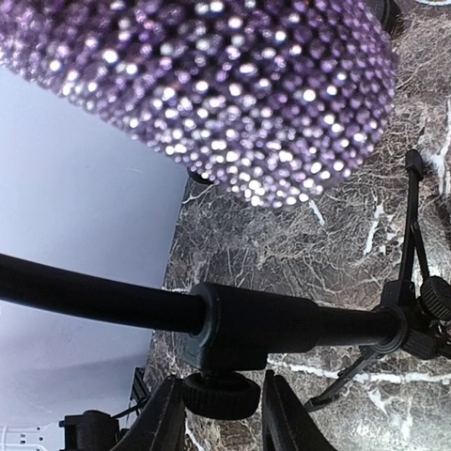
The gripper tips — how far from the tripod stand at (232, 326)?
0.031 meters
